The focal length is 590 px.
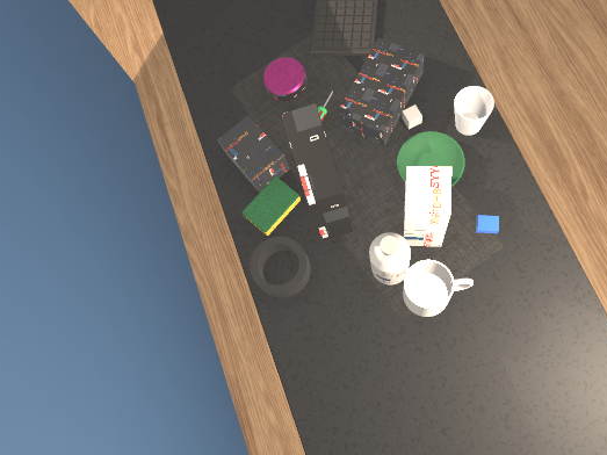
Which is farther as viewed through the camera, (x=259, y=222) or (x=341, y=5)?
(x=341, y=5)

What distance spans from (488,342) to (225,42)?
80.6 cm

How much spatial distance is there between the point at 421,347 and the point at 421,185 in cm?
30.3

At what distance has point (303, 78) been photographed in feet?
3.867

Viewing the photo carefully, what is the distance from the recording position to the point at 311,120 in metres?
0.945

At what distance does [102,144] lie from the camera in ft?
4.716

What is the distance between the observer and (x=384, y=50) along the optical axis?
1131mm

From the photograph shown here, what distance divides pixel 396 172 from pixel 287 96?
0.267 m

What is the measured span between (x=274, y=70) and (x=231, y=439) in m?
0.940

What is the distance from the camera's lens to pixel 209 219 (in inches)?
73.47

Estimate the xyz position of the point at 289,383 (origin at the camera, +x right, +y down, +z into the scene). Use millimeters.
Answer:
(-25, 275, 1044)

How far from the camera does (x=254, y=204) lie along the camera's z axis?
3.683ft

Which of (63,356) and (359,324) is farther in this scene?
(359,324)

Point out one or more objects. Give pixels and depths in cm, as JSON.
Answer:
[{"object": "box", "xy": [317, 171], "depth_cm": 91.8}, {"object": "cup", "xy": [472, 108], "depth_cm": 112.3}, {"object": "bottle", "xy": [390, 258], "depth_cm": 94.9}]

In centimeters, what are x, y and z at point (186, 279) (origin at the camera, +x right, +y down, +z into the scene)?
(-33.9, 14.9, 171.3)

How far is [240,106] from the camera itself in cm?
121.9

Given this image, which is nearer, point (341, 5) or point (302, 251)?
point (302, 251)

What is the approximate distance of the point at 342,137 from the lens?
1165mm
